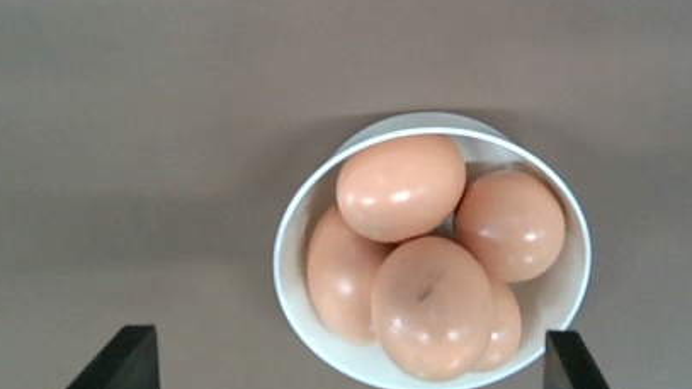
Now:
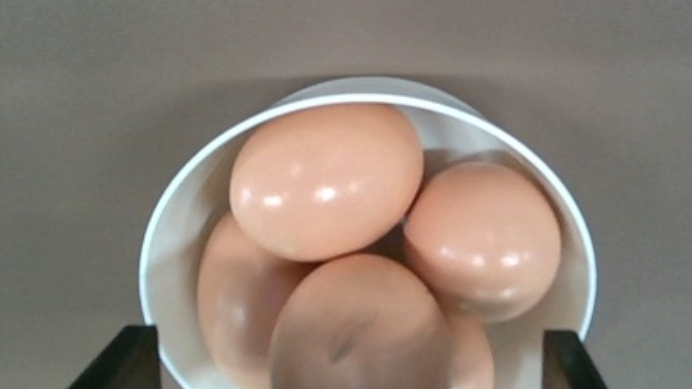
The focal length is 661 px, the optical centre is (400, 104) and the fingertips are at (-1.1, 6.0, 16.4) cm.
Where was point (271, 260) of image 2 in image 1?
[363, 243]
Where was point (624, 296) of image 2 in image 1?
[617, 266]
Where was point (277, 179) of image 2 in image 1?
[370, 187]
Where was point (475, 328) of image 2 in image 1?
[507, 287]
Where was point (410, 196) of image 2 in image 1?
[458, 194]
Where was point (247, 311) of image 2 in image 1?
[347, 280]
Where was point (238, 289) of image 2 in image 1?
[339, 266]
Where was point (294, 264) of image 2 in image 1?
[382, 245]
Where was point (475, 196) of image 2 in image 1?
[503, 195]
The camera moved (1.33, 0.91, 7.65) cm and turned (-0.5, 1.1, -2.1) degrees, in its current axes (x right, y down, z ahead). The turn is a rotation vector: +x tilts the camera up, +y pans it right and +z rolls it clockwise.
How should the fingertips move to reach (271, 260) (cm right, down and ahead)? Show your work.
Same point in image 1: (363, 243)
Lens distortion: small
Corrected for the turn = (363, 243) rotated by (0.5, -1.1, 2.1) degrees = (345, 235)
Disparity in x = 345 - 271 = 74 px
Pixels from centre = 345 - 400 = -55 px
Depth = (focal length × move right - pixels from centre × move ahead) / disparity = (661 × 1.33 - (-55) × 7.65) / 74 = (879.13 - (-420.75)) / 74 = 1299.88 / 74 = 17.6 cm
Right of the camera = (x - centre x) × depth / focal length = (271 - 400) × 17.6 / 661 = -3.4 cm
Down from the camera = (y - centre y) × depth / focal length = (260 - 104) × 17.6 / 661 = 4.2 cm
Offset = (right, down, depth) - fingertips = (-3.4, 4.2, 17.6) - (-1.1, 6.0, 16.4) = (-2.3, -1.8, 1.2) cm
Between the fingers? maybe
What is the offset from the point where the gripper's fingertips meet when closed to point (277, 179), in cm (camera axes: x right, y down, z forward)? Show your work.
Same point in image 1: (370, 187)
Lens distortion: small
Corrected for the turn = (370, 187) rotated by (0.5, -1.1, 2.1) degrees = (354, 180)
Disparity in x = 354 - 277 = 77 px
Pixels from centre = 354 - 400 = -46 px
Depth = (focal length × move right - pixels from centre × move ahead) / disparity = (661 × 1.33 - (-46) × 7.65) / 77 = (879.13 - (-351.9)) / 77 = 1231.03 / 77 = 16.0 cm
Right of the camera = (x - centre x) × depth / focal length = (277 - 400) × 16.0 / 661 = -3.0 cm
Down from the camera = (y - centre y) × depth / focal length = (179 - 104) × 16.0 / 661 = 1.8 cm
Offset = (right, down, depth) - fingertips = (-3.0, 1.8, 16.0) - (-1.1, 6.0, 16.4) = (-1.9, -4.2, -0.4) cm
Between the fingers? no
